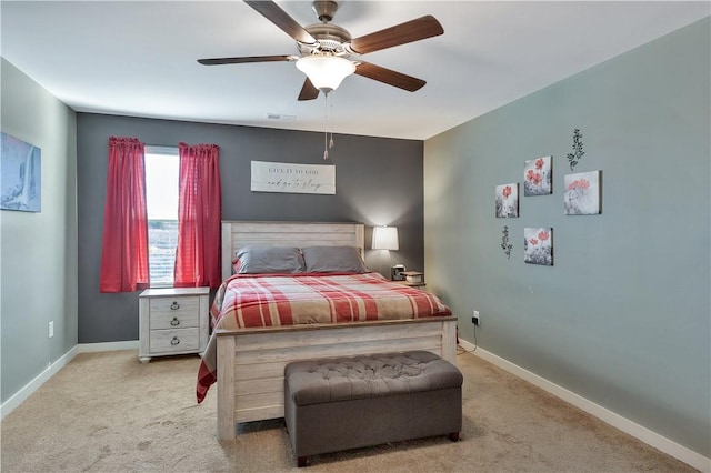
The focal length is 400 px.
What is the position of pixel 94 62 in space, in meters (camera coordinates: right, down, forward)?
(-1.81, -1.21, 2.80)

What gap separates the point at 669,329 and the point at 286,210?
364cm

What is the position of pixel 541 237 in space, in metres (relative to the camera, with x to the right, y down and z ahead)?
(1.50, 0.00, 3.25)

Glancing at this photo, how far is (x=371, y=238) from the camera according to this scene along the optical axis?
197 inches

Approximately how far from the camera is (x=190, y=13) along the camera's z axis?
2137mm

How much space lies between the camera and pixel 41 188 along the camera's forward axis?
327 centimetres

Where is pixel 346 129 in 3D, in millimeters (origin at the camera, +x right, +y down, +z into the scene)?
(-110, -1248, 4680)

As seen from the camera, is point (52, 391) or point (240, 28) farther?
point (52, 391)

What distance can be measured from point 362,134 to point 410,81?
2.61 meters

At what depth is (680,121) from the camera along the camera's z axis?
2.28 meters

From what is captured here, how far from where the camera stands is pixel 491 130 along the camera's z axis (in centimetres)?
386

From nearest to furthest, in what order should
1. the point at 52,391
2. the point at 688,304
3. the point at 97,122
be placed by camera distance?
1. the point at 688,304
2. the point at 52,391
3. the point at 97,122

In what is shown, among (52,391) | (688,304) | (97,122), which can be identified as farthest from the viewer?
(97,122)

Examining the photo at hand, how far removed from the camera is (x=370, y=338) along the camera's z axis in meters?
2.66

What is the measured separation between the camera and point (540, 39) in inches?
94.4

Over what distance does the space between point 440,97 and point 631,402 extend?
2626mm

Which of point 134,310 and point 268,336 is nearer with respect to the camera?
point 268,336

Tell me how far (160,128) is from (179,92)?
3.45ft

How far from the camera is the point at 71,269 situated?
3973 mm

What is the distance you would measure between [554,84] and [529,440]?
8.37 ft

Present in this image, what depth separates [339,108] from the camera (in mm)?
3812

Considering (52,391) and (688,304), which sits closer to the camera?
(688,304)

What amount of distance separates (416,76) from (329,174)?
2032 millimetres
